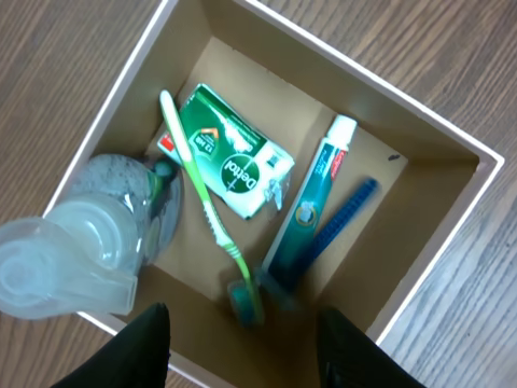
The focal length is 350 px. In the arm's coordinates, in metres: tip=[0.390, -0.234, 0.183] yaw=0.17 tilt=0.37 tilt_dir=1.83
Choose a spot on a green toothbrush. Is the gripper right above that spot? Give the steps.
Green toothbrush: at (246, 300)
Going straight down, the gripper lands at: (253, 217)
Error right in the picture ≈ -0.005 m
Error up in the picture ≈ -0.064 m
Picture right, in the arm's axes = (cos(yaw), sin(yaw)) = (cos(0.17), sin(0.17)) = (0.986, 0.169)
Picture up, in the arm's axes = (-sin(yaw), cos(yaw)) = (-0.169, 0.986)
Move = error right × picture right + error up × picture up = -0.005 × (0.986, 0.169) + (-0.064) × (-0.169, 0.986) = (0.006, -0.064) m
Goal = tip + move = (0.390, -0.234) + (0.006, -0.064) = (0.396, -0.298) m
Length of the move = √(0.006² + (-0.064)²) = 0.064 m
Lined up (within 0.02 m)? 0.064 ≥ 0.02, so no
